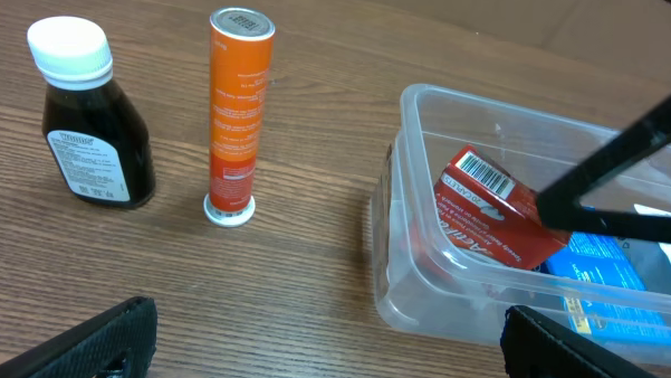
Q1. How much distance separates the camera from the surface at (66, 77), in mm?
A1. 158

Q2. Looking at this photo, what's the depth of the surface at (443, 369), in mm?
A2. 218

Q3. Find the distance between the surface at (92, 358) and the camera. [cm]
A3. 7

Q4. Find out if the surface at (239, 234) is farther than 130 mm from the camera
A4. yes

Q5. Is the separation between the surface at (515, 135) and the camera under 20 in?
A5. yes

